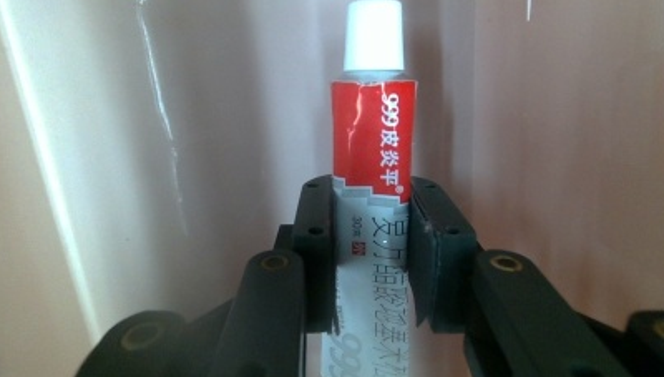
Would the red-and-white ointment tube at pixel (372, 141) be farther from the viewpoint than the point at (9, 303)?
no
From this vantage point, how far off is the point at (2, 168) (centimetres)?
10.8 centimetres from the camera.
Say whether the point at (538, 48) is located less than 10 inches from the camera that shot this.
yes
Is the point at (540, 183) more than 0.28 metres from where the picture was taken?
no
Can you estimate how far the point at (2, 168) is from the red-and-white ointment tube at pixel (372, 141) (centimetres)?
I get 11.0 centimetres.
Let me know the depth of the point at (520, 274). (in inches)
I'd estimate 2.6 inches.
